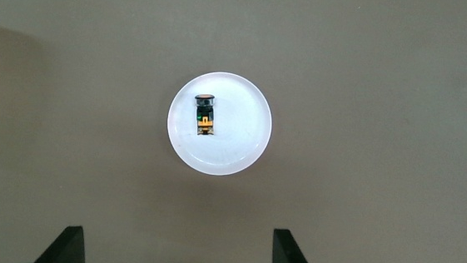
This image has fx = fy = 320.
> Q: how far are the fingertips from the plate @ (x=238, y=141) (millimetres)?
~433 mm
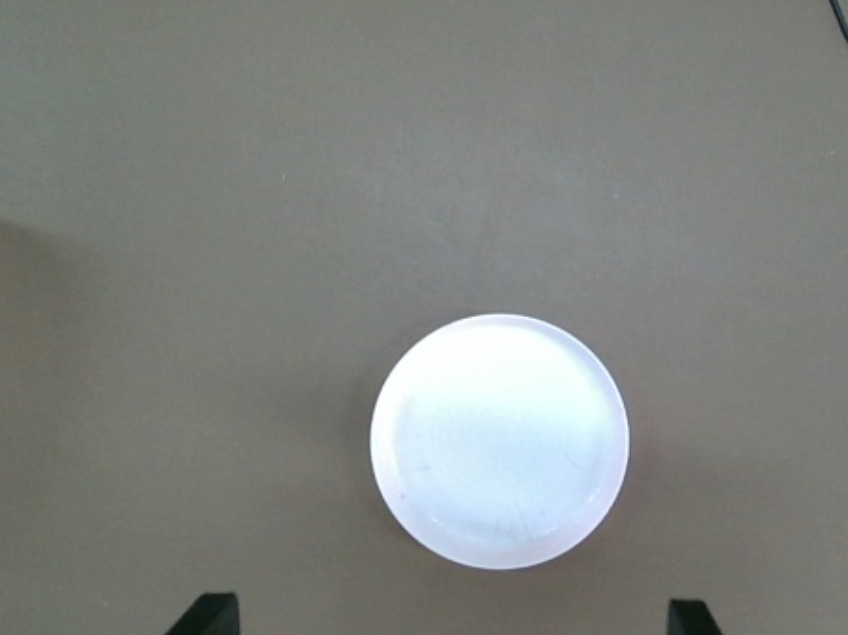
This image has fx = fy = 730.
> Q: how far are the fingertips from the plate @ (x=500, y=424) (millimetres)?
~369 mm
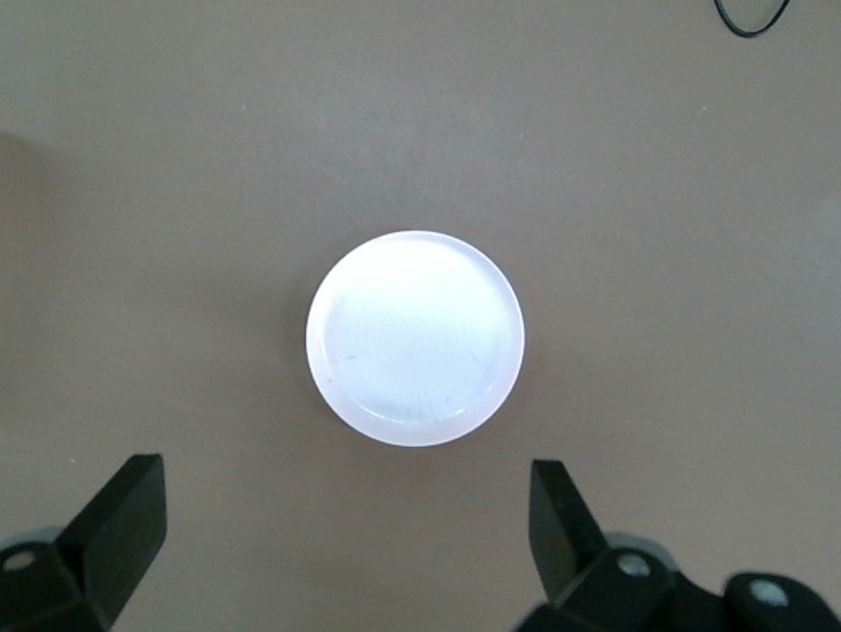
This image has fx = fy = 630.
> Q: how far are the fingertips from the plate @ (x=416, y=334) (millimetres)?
~379 mm
